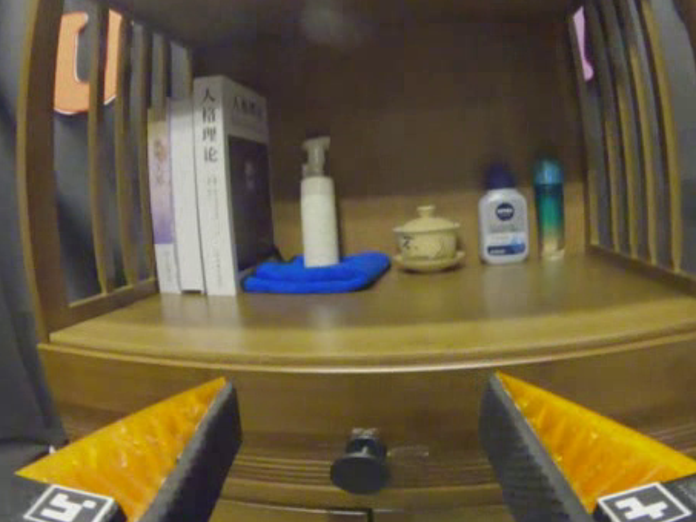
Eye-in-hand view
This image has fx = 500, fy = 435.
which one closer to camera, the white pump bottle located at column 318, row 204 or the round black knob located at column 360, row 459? round black knob
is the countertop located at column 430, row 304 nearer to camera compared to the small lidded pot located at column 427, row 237 yes
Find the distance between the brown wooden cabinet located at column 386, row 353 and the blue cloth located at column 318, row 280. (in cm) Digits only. 20.6
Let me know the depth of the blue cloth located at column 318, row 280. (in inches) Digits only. 20.3
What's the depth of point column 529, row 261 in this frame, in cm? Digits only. 57.8
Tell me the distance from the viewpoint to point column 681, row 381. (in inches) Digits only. 10.8
